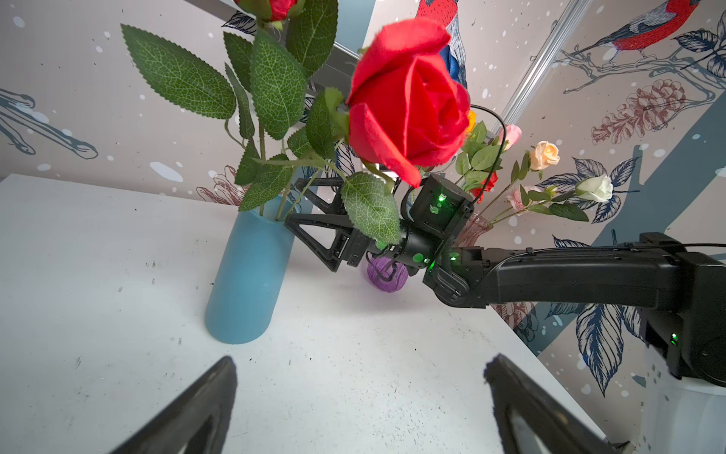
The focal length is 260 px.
Operator: How far left/right, up/down and in/out from the fingertips is the leaf @ (x=187, y=82)?
Robot: Roughly 124 mm left, 89 mm up and 148 mm forward.
Operator: Report fingertip-to-blue vase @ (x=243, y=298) range.
Robot: Estimated at 309 mm.
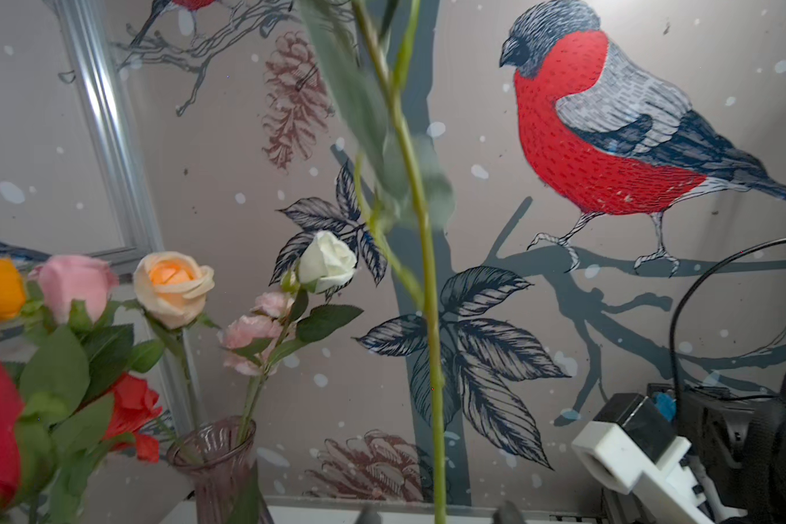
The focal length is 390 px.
Operator: Report fingertip-to-red rose @ (x=134, y=398) range.
Robot: Estimated at 351 mm.
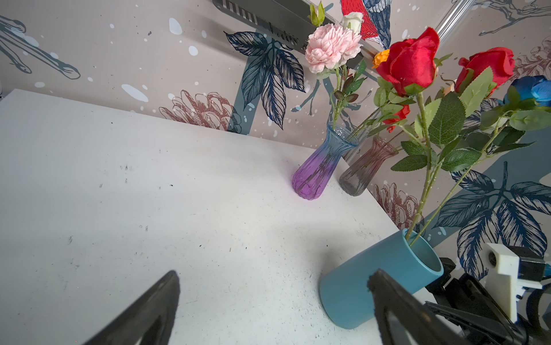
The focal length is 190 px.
Operator: Report fingertip-to-red rose @ (x=496, y=58) range.
Robot: Estimated at 369 mm.
